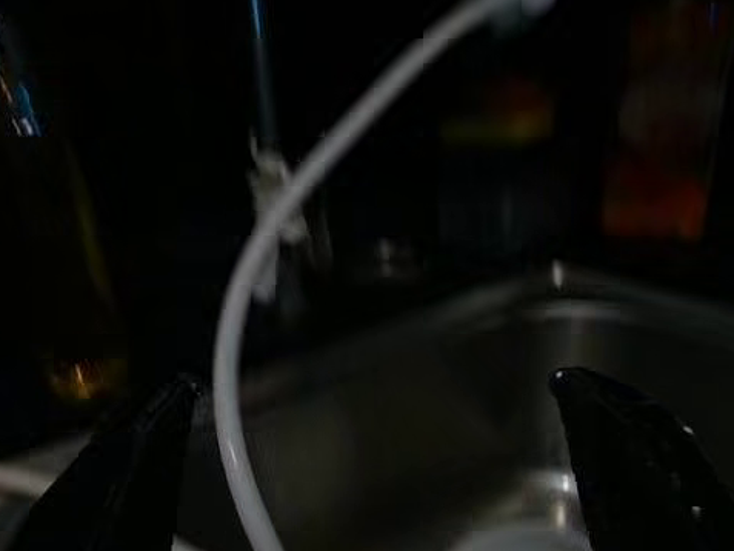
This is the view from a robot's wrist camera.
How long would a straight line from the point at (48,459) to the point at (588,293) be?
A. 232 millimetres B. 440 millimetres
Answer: B. 440 millimetres
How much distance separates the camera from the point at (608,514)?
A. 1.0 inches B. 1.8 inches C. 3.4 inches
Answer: C. 3.4 inches
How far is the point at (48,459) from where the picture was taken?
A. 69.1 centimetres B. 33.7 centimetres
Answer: B. 33.7 centimetres
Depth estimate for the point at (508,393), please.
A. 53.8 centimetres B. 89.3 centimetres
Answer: A. 53.8 centimetres
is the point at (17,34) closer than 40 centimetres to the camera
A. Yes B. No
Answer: A. Yes
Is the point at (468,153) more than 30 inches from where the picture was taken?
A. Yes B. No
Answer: B. No
